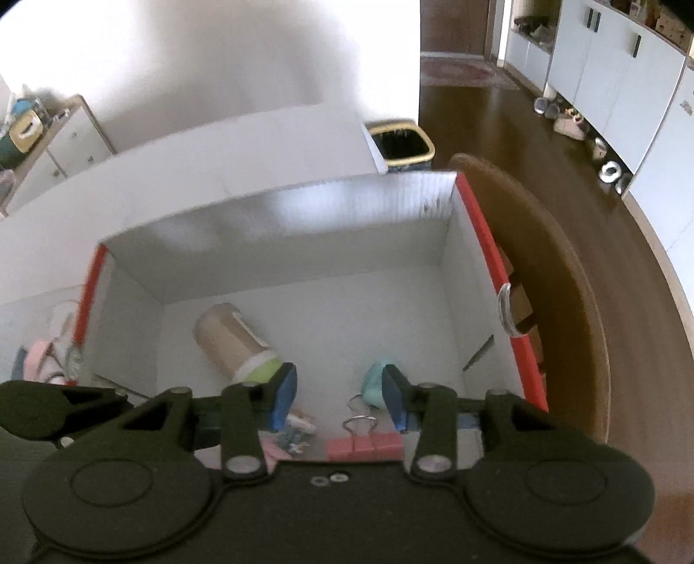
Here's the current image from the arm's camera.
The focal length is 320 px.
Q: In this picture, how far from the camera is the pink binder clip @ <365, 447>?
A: 0.186 meters or so.
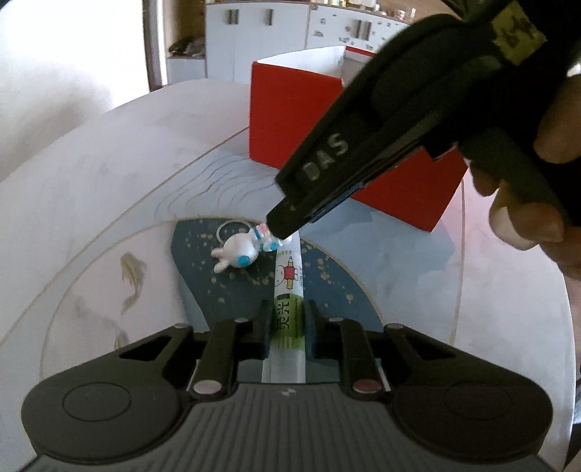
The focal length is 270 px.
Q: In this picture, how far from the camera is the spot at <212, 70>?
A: 2.101 meters or so.
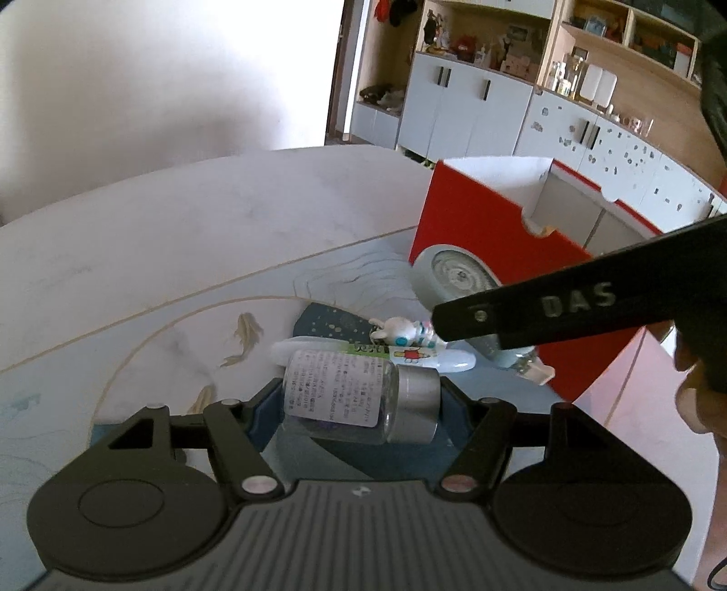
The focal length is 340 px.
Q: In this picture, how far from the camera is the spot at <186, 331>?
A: 0.227 meters or so.
